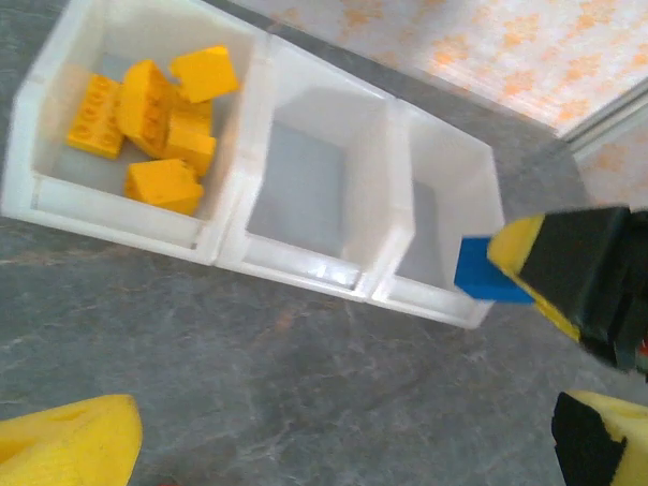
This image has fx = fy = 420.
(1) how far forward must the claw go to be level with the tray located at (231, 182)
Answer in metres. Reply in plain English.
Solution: Along the gripper's pointing direction, the tray located at (231, 182) lies ahead of the fingertips by 0.186 metres.
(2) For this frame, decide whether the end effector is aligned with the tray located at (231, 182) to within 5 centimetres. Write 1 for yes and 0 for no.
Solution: 0
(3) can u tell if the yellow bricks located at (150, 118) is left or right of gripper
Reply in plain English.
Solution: From the hand's current position, the yellow bricks located at (150, 118) is to the left.
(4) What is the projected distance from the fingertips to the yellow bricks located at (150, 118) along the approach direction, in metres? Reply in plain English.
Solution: The approach depth from the fingertips to the yellow bricks located at (150, 118) is about 0.242 metres.
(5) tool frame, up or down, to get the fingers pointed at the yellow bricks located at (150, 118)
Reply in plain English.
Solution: In the end effector's frame, pointing straight at the yellow bricks located at (150, 118) requires the gripper to move up.
